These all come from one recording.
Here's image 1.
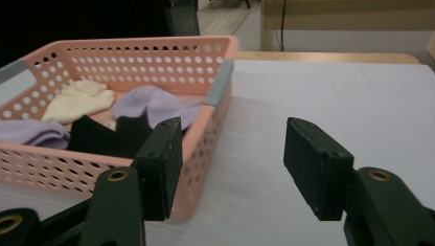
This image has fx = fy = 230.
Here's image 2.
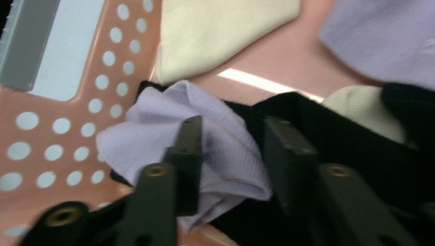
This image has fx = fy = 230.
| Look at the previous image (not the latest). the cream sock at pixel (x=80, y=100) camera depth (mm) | 331 |
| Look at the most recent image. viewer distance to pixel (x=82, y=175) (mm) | 136 |
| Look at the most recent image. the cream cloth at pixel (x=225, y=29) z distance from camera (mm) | 135 |
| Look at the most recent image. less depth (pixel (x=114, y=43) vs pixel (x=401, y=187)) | pixel (x=401, y=187) |
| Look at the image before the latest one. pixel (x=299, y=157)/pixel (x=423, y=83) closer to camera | pixel (x=299, y=157) |
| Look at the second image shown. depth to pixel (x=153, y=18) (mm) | 156 |
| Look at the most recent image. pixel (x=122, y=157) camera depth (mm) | 93 |
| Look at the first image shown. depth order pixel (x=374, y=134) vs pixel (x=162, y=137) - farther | pixel (x=374, y=134) |
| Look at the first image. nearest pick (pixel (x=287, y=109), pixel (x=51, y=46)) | pixel (x=287, y=109) |
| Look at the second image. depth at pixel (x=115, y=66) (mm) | 141 |
